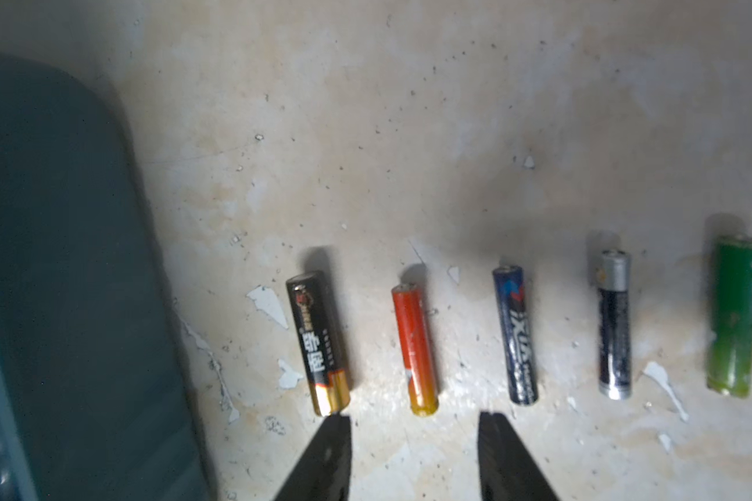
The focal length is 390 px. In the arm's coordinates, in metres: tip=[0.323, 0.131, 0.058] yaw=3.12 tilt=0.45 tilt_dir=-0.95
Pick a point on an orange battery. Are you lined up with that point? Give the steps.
Orange battery: at (406, 292)
Spot straight below the gripper: (448, 350)
Offset right in the image ~ -0.013 m
Offset up in the image ~ 0.022 m
Image right, in the arm's axes = (cos(yaw), sin(yaw)) = (cos(3.12), sin(3.12)) = (-1.000, 0.022)
Image up, in the arm's axes = (-sin(yaw), cos(yaw)) = (-0.022, -1.000)
Move = offset right * image right + offset up * image up = -0.013 * (-1.000, 0.022) + 0.022 * (-0.022, -1.000) = (0.013, -0.022) m
New position = tip + move = (0.323, 0.131) + (0.013, -0.022) = (0.336, 0.109) m
Distance to move = sqrt(0.013**2 + (-0.022)**2) = 0.026 m
Lined up (within 0.02 m)? 0.026 >= 0.02, so no
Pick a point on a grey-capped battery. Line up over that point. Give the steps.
Grey-capped battery: at (612, 278)
Spot straight below the gripper: (448, 350)
Offset right in the image ~ 0.049 m
Offset up in the image ~ 0.031 m
Image right, in the arm's axes = (cos(yaw), sin(yaw)) = (cos(3.12), sin(3.12)) = (-1.000, 0.022)
Image up, in the arm's axes = (-sin(yaw), cos(yaw)) = (-0.022, -1.000)
Move = offset right * image right + offset up * image up = 0.049 * (-1.000, 0.022) + 0.031 * (-0.022, -1.000) = (-0.050, -0.030) m
New position = tip + move = (0.323, 0.131) + (-0.050, -0.030) = (0.273, 0.101) m
Distance to move = sqrt((-0.050)**2 + (-0.030)**2) = 0.058 m
Lined up before moving (within 0.02 m)? 0.058 >= 0.02, so no
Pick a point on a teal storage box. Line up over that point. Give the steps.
Teal storage box: at (15, 443)
Spot straight below the gripper: (448, 350)
Offset right in the image ~ -0.108 m
Offset up in the image ~ -0.009 m
Image right, in the arm's axes = (cos(yaw), sin(yaw)) = (cos(3.12), sin(3.12)) = (-1.000, 0.022)
Image up, in the arm's axes = (-sin(yaw), cos(yaw)) = (-0.022, -1.000)
Move = offset right * image right + offset up * image up = -0.108 * (-1.000, 0.022) + (-0.009) * (-0.022, -1.000) = (0.108, 0.007) m
New position = tip + move = (0.323, 0.131) + (0.108, 0.007) = (0.431, 0.138) m
Distance to move = sqrt(0.108**2 + 0.007**2) = 0.108 m
Lined up before moving (within 0.02 m)? 0.108 >= 0.02, so no
